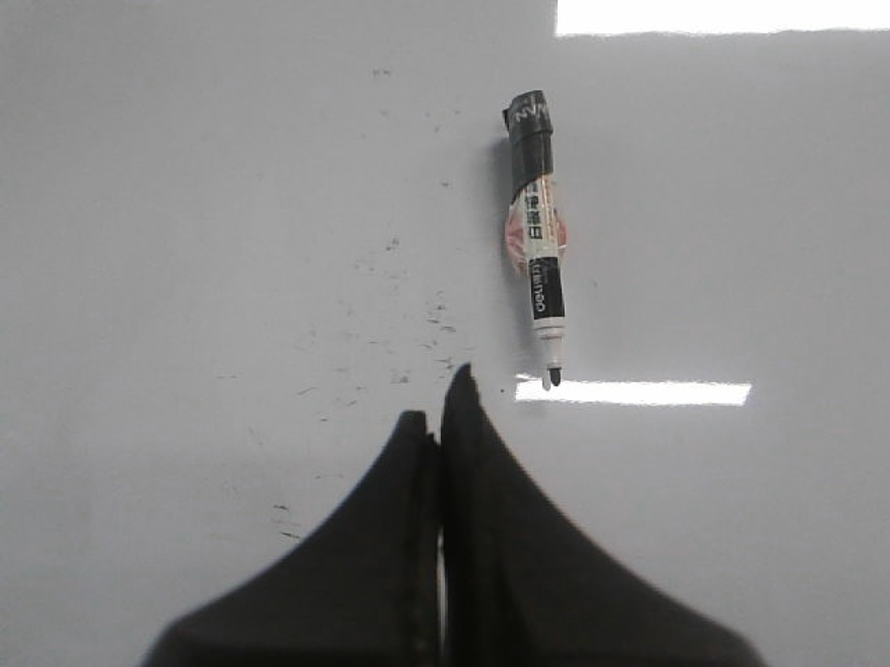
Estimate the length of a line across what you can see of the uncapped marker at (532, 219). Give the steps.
Physical span ≈ 13.6 cm
Opposite edges: (517, 97), (554, 385)
Span in pixels = √((554 - 517)² + (385 - 97)²) = 290 px
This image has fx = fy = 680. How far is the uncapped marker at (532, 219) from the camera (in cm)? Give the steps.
Depth = focal length × physical span / span in pixels = 680 × 13.6 / 290 = 31.9 cm
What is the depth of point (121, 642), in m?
0.314
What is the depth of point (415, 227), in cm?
34.4
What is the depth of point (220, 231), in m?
0.347
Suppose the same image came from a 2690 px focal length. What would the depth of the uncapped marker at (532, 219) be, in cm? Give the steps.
Depth = focal length × physical span / span in pixels = 2690 × 13.6 / 290 = 126.2 cm
